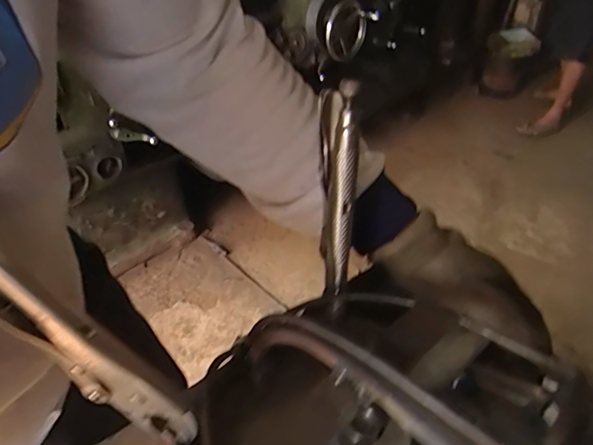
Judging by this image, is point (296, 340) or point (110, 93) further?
point (110, 93)

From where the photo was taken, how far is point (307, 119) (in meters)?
0.329

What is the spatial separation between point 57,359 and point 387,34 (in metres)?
1.580

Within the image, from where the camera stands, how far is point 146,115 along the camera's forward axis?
333 millimetres

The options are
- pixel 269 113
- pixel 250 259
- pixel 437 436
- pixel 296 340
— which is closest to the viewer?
pixel 437 436

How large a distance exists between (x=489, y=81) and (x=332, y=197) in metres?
2.373

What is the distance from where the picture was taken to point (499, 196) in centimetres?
181.3

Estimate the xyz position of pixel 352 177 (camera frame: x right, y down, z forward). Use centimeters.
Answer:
(3.6, -2.9, 29.1)

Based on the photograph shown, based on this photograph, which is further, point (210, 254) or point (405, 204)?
point (210, 254)

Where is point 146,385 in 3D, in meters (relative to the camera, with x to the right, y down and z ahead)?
(-0.080, 0.087, 0.245)

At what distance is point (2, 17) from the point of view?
190 millimetres

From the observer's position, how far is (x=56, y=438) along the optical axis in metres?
0.410

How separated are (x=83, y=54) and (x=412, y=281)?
0.274 metres

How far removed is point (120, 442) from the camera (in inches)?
11.44

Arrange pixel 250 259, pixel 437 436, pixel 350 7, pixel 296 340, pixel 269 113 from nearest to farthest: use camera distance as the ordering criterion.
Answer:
pixel 437 436
pixel 296 340
pixel 269 113
pixel 350 7
pixel 250 259

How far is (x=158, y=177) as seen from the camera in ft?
5.105

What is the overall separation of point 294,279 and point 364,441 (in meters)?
1.264

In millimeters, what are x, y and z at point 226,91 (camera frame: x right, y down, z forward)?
(-49, -93, 320)

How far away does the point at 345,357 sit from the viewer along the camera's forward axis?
22.9 cm

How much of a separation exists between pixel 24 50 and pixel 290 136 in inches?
6.69

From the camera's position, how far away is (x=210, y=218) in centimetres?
166.2

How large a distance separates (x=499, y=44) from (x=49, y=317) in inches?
94.07

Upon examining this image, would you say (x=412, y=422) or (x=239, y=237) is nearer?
(x=412, y=422)
